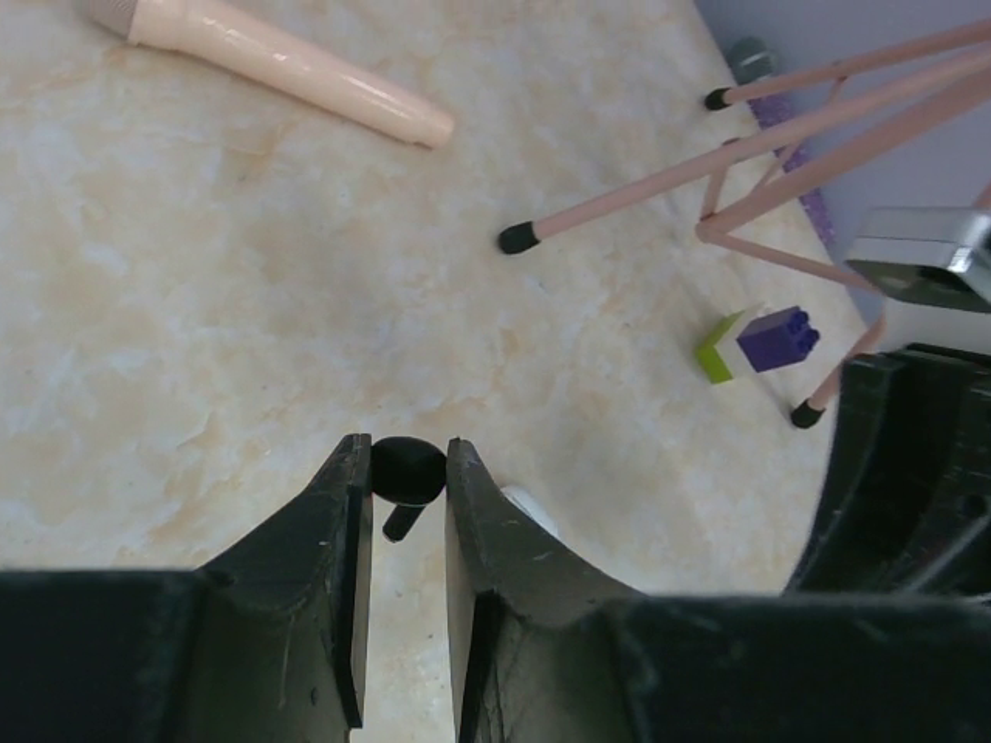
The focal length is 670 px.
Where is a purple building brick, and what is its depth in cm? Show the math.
Position in the image: (779, 339)
Edges: (770, 314), (786, 364)
Size in pixels = √((786 - 770)² + (364 - 314)²) = 52 px
Physical size ≈ 3.9 cm
Distance from the camera = focal length · physical size / size in pixels = 670 · 3.9 / 52 = 50.2 cm
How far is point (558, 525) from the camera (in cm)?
44.2
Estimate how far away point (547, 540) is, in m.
0.090
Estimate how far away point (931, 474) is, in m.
0.263
